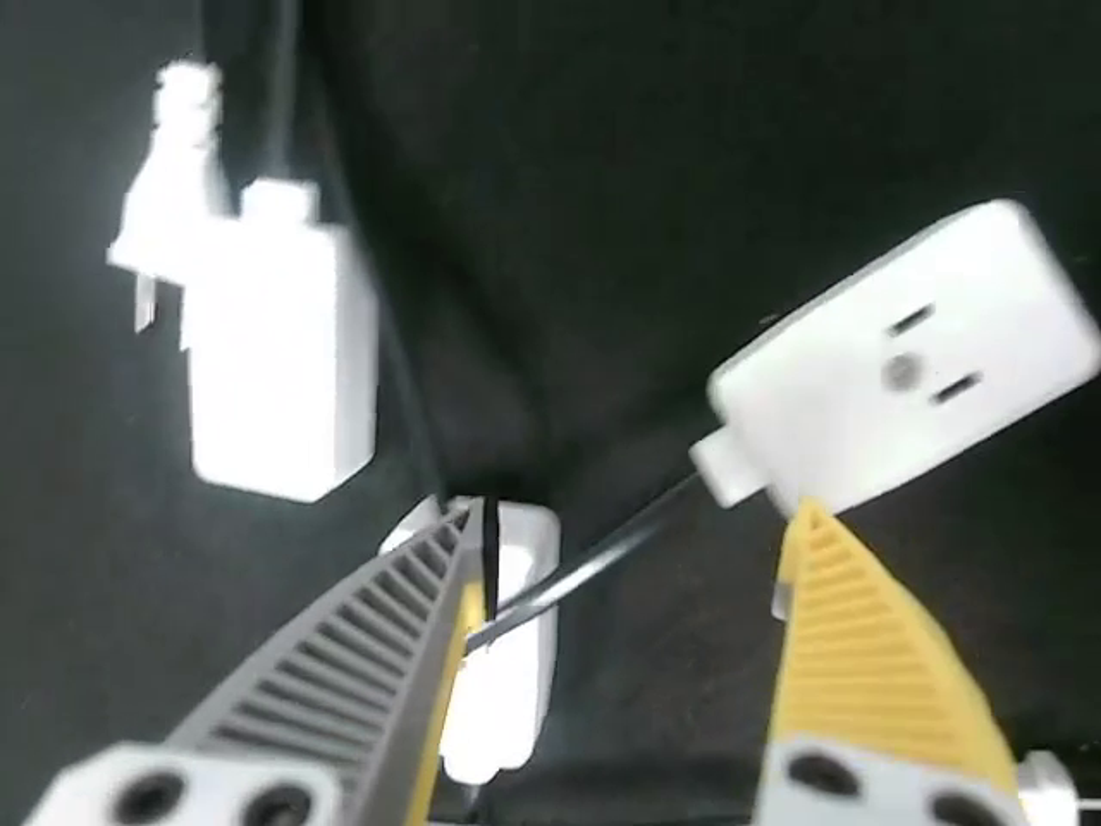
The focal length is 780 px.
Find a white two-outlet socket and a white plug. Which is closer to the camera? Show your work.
White two-outlet socket: at (957, 334), depth ≈ 11.5 cm
White plug: at (178, 193), depth ≈ 15.1 cm
Compare the depths: 11.5 < 15.1
Closer to the camera: white two-outlet socket
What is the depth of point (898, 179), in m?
0.131
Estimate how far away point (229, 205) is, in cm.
15.6
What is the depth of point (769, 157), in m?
0.136
